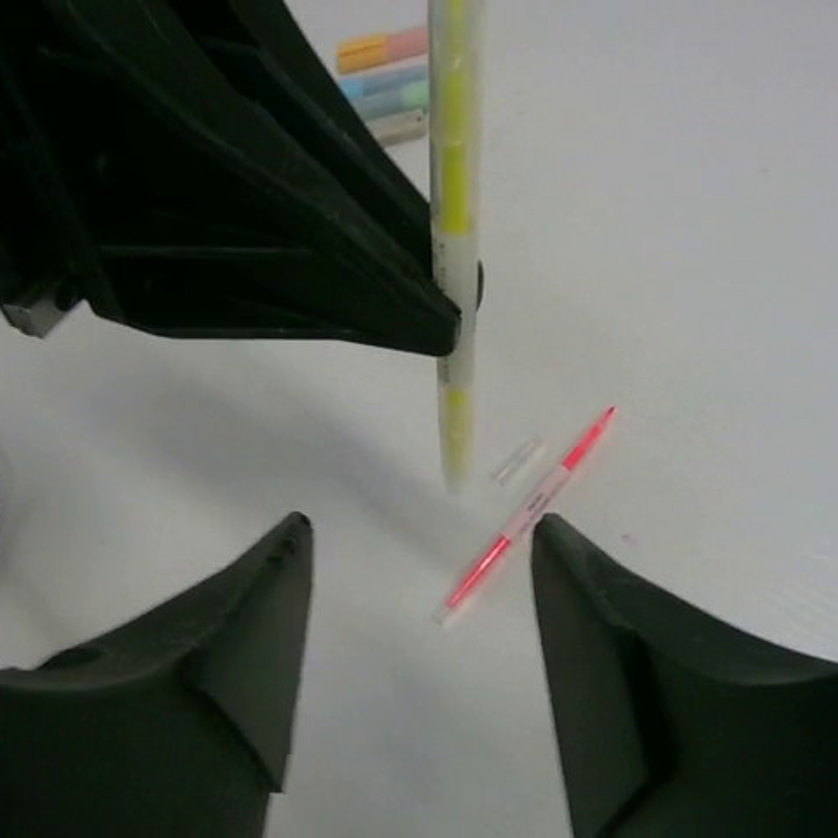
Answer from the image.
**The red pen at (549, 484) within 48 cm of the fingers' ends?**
yes

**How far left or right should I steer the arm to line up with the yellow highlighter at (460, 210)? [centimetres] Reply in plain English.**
The lateral shift required before the jaws line up with the yellow highlighter at (460, 210) is 0.8 cm to the right.

